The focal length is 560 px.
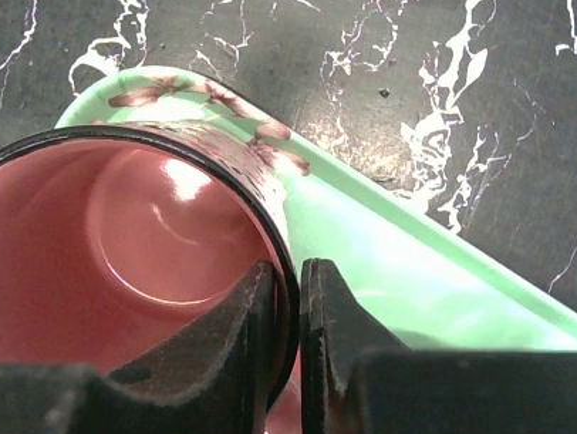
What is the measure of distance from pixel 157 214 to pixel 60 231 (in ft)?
0.107

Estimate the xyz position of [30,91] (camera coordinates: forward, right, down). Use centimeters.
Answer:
(23.6, -10.7, -5.2)

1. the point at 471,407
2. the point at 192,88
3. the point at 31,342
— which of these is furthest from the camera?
the point at 192,88

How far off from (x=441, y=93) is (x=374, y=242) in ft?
0.238

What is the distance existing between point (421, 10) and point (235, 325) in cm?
18.9

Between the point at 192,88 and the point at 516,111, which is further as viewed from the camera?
the point at 516,111

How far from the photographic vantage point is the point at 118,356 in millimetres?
170

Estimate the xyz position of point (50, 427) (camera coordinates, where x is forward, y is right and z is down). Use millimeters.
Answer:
(32, -13, 12)

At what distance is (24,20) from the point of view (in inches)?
9.08

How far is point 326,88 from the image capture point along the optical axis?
9.49 inches

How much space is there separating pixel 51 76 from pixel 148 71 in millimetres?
47

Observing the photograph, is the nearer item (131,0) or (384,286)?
(131,0)

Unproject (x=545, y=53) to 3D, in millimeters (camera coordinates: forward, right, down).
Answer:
(242, 115, -73)

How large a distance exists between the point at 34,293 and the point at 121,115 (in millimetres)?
104

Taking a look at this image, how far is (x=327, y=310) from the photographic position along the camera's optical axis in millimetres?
102

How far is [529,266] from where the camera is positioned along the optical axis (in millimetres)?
261

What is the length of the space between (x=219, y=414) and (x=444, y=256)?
0.673 ft

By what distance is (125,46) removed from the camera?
0.234 m

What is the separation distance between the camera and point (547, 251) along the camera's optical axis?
26.0cm

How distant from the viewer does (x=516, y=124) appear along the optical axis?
0.248 m

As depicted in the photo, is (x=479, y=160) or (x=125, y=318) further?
(x=479, y=160)

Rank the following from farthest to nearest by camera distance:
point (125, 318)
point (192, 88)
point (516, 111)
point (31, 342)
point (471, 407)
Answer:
point (516, 111)
point (192, 88)
point (125, 318)
point (31, 342)
point (471, 407)

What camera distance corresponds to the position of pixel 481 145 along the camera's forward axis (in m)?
0.249
